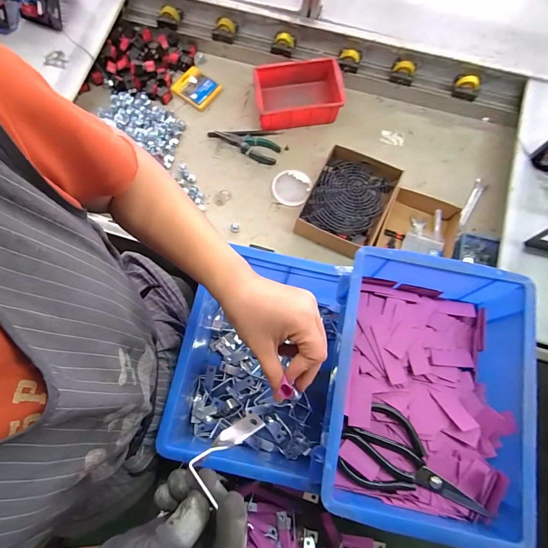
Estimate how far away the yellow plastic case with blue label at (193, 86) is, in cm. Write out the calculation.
Edges: (179, 76), (213, 100)
Actual size ≈ 10.2 cm
Size in pixels = √((213 - 179)² + (100 - 76)²) = 42 px
Focal length ≈ 320 px
Depth = focal length × actual size / size in pixels = 320 × 10.2 / 42 = 77.7 cm
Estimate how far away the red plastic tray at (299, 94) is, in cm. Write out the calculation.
Edges: (254, 94), (344, 94)
Actual size ≈ 21.3 cm
Size in pixels = 344 - 254 = 90 px
Depth = focal length × actual size / size in pixels = 320 × 21.3 / 90 = 75.7 cm
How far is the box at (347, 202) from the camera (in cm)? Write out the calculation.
Edges: (367, 156), (327, 248)
Actual size ≈ 21.9 cm
Size in pixels = √((367 - 327)² + (248 - 156)²) = 100 px
Depth = focal length × actual size / size in pixels = 320 × 21.9 / 100 = 70.1 cm
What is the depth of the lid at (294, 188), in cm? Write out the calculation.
Edges: (270, 188), (311, 188)
Actual size ≈ 9.4 cm
Size in pixels = 311 - 270 = 41 px
Depth = focal length × actual size / size in pixels = 320 × 9.4 / 41 = 73.4 cm
